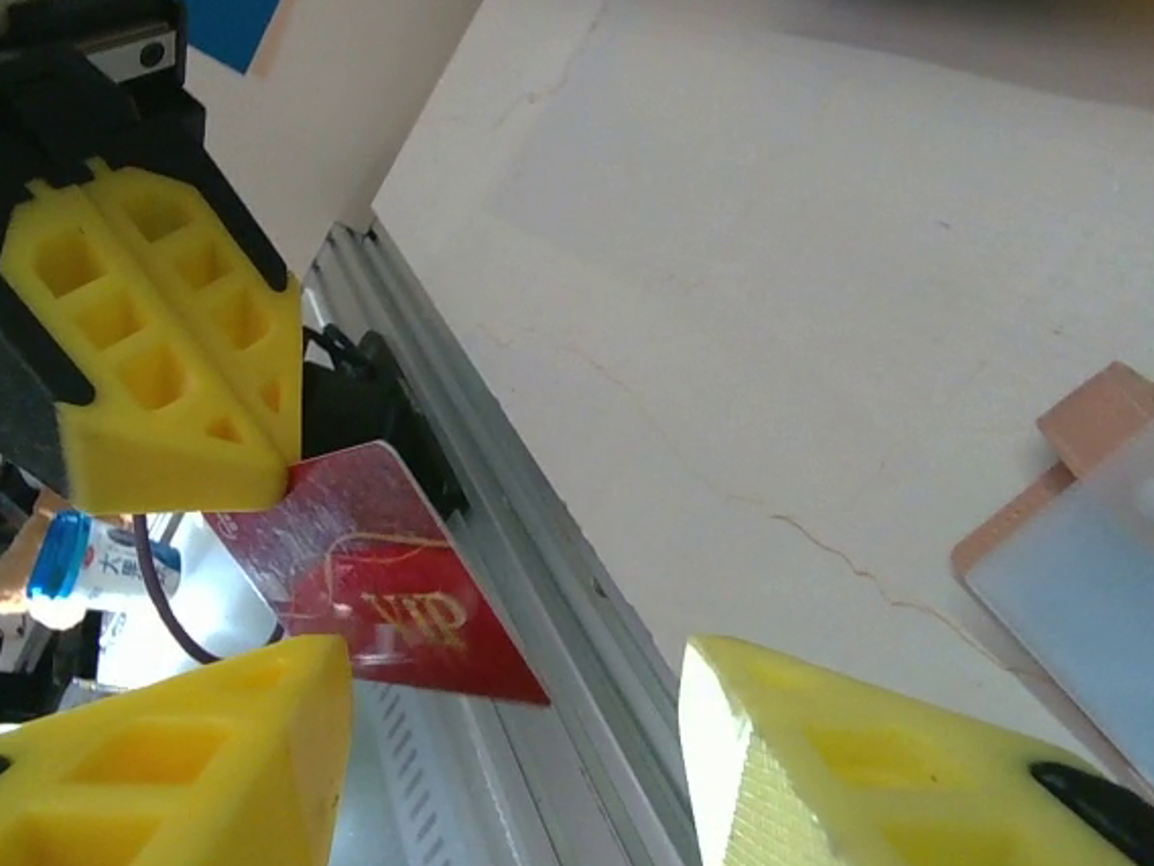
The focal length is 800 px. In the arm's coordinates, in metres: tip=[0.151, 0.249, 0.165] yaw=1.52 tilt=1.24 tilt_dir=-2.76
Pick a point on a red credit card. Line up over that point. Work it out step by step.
Red credit card: at (354, 560)
Spot straight below the gripper: (1058, 781)
Gap right in the picture ≈ -0.050 m
Gap up in the picture ≈ 0.029 m
Picture right, in the arm's axes = (cos(yaw), sin(yaw)) = (cos(1.52), sin(1.52)) = (0.051, 0.999)
Picture up, in the arm's axes = (-sin(yaw), cos(yaw)) = (-0.999, 0.051)
Move = gap right × picture right + gap up × picture up = -0.050 × (0.051, 0.999) + 0.029 × (-0.999, 0.051) = (-0.032, -0.048) m
New position = tip + move = (0.151, 0.249) + (-0.032, -0.048) = (0.119, 0.201) m
Length of the move = √((-0.032)² + (-0.048)²) = 0.058 m
Lined up to begin with (within 0.02 m)? 0.058 ≥ 0.02, so no
